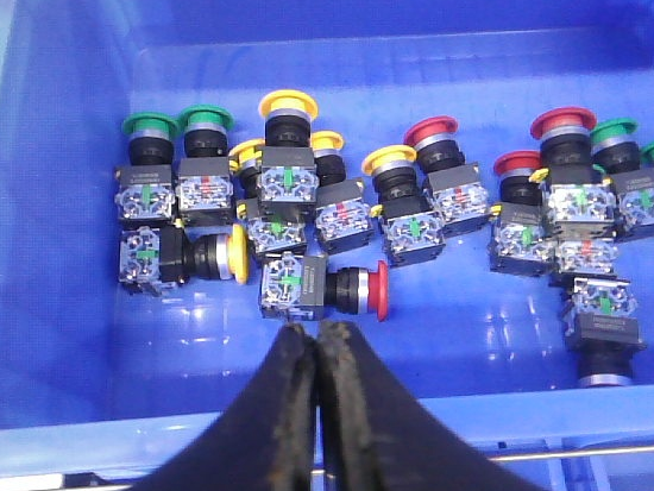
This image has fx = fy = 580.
**Question:** Which of these is closer to the viewer: the surface at (608, 205) or the surface at (353, 171)?
**Answer:** the surface at (608, 205)

**Question:** Which of these is closer to the viewer: the surface at (125, 61) or the surface at (280, 215)?
**Answer:** the surface at (280, 215)

**Question:** Which of these is closer to the viewer: the surface at (108, 263) or the surface at (450, 432)?
**Answer:** the surface at (450, 432)

**Question:** Need depth of the surface at (104, 107) from the camera. (in millimetres)
**Answer:** ~364mm

**Question:** Say how far the surface at (108, 263) is from the surface at (608, 205). (in millimetres)
**Answer:** ~296mm

